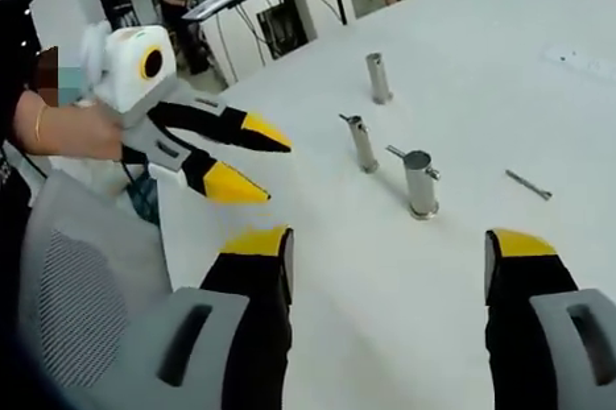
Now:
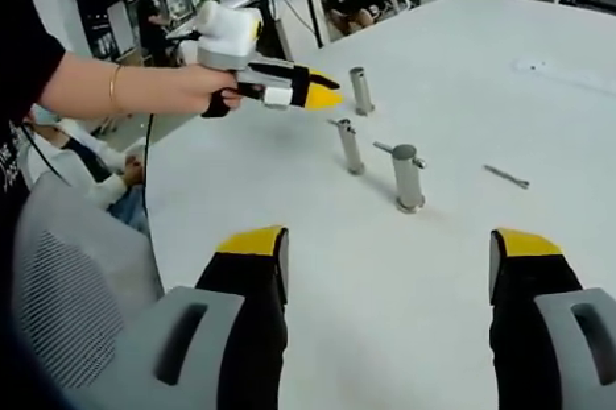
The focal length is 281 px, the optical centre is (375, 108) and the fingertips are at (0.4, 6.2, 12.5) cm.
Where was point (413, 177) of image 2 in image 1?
[426, 184]
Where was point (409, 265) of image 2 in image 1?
[417, 277]
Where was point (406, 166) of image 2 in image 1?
[419, 175]
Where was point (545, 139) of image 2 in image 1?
[570, 142]
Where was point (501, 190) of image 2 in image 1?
[522, 200]
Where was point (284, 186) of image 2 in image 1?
[294, 182]
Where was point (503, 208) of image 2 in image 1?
[521, 218]
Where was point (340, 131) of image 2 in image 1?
[352, 128]
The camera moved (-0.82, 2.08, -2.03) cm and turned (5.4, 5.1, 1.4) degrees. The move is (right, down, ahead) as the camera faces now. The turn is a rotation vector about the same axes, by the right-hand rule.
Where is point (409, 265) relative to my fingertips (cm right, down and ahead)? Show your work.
In image 1: (417, 277)
Lens distortion: too large to triangulate
Depth: about 19.2 cm
Right of the camera: about 2.7 cm
Down from the camera: about 12.2 cm
Offset = (right, down, depth) - fingertips = (2.7, 12.2, 19.2) - (0.4, 6.2, 12.5) = (2.3, 6.0, 6.7) cm
If I closed now, would that point be between the fingertips? no
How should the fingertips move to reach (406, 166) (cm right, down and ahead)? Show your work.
In image 1: (419, 175)
Lens distortion: small
Corrected for the turn = (419, 175) rotated by (-5.4, -5.1, -1.4) degrees = (396, 202)
Parallax in y = 202 - 166 = 36 px
Pixels from centre = 202 - 108 = 94 px
Depth = (focal length * move down - pixels from centre * move ahead) / parallax = (281 * 2.08 - 94 * (-2.03)) / 36 = (584.48 - (-190.82)) / 36 = 775.3 / 36 = 21.5 cm
Right of the camera = (x - centre x) * depth / focal length = (406 - 375) * 21.5 / 281 = 2.4 cm
Down from the camera = (y - centre y) * depth / focal length = (166 - 108) * 21.5 / 281 = 4.4 cm
Offset = (right, down, depth) - fingertips = (2.4, 4.4, 21.5) - (0.4, 6.2, 12.5) = (2.0, -1.8, 9.0) cm
If I closed now, would that point be between the fingertips? no
